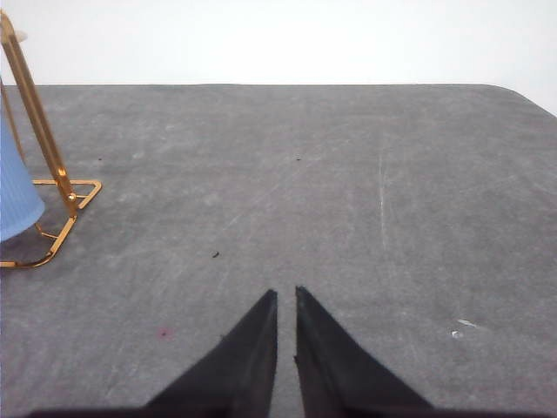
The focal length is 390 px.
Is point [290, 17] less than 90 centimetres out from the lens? Yes.
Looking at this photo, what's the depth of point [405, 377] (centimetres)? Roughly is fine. 23 centimetres.
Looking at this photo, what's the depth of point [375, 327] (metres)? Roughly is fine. 0.26 metres.
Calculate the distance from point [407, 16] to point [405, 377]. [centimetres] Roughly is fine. 59 centimetres.
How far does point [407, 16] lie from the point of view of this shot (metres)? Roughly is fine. 0.63 metres.
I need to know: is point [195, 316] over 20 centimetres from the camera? Yes.
